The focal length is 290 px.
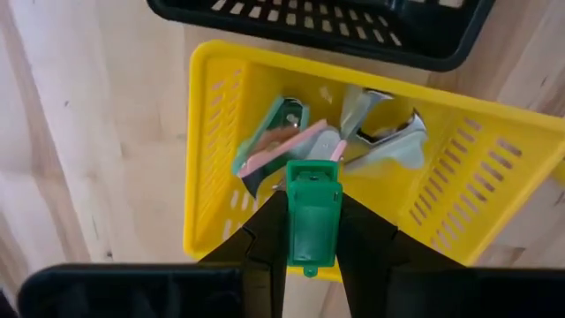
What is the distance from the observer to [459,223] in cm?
15.9

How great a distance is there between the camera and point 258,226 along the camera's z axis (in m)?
0.075

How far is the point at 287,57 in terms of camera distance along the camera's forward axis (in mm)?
98

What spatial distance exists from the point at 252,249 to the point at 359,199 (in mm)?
149

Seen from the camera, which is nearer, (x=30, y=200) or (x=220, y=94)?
(x=220, y=94)

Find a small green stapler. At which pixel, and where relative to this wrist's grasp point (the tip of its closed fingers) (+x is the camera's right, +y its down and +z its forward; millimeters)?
(313, 208), offset (-1, -5, -23)

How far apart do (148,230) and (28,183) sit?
0.283 ft

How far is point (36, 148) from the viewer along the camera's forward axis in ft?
0.605

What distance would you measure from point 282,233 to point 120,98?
14.5cm

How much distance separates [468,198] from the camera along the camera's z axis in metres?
0.155

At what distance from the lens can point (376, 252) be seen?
63 millimetres

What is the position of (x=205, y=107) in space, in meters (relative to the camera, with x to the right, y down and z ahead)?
(-0.033, -0.022, 0.117)

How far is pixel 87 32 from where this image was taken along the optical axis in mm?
149

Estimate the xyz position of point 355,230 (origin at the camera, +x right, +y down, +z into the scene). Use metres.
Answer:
(0.018, 0.018, 0.074)

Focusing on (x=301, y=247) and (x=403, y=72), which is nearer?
(x=301, y=247)

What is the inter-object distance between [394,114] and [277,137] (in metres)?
0.070

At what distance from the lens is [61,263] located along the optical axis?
241mm

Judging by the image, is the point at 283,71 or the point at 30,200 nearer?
the point at 283,71
